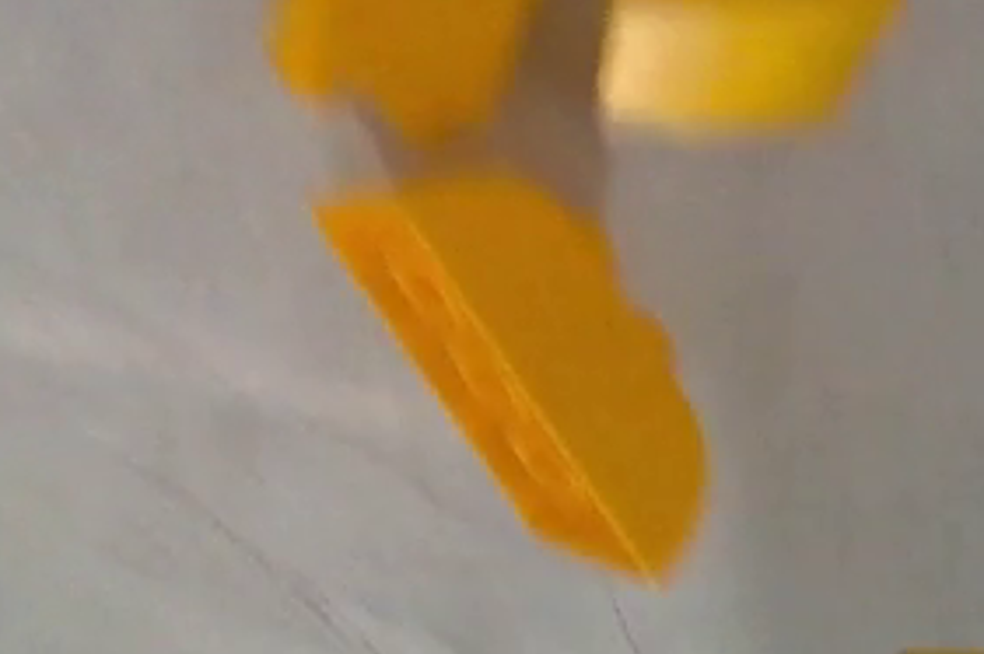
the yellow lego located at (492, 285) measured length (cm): 6.0
